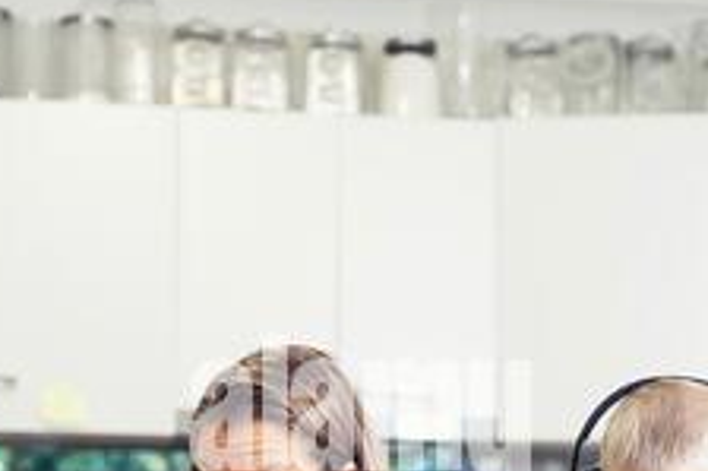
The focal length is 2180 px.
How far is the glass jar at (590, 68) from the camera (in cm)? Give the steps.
Edges: (590, 32), (590, 114)
Real size ≈ 11.8 cm
Apparent size = 114 - 32 = 82 px
Depth = focal length * real size / apparent size = 2180 * 11.8 / 82 = 313.7 cm
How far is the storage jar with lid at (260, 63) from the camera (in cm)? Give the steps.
Edges: (260, 26), (260, 110)
Real size ≈ 11.7 cm
Apparent size = 110 - 26 = 84 px
Depth = focal length * real size / apparent size = 2180 * 11.7 / 84 = 303.6 cm
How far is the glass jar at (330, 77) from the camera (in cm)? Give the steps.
Edges: (334, 31), (334, 113)
Real size ≈ 11.4 cm
Apparent size = 113 - 31 = 82 px
Depth = focal length * real size / apparent size = 2180 * 11.4 / 82 = 303.1 cm
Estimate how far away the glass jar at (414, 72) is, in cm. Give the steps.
Edges: (409, 39), (409, 117)
Real size ≈ 10.8 cm
Apparent size = 117 - 39 = 78 px
Depth = focal length * real size / apparent size = 2180 * 10.8 / 78 = 301.8 cm
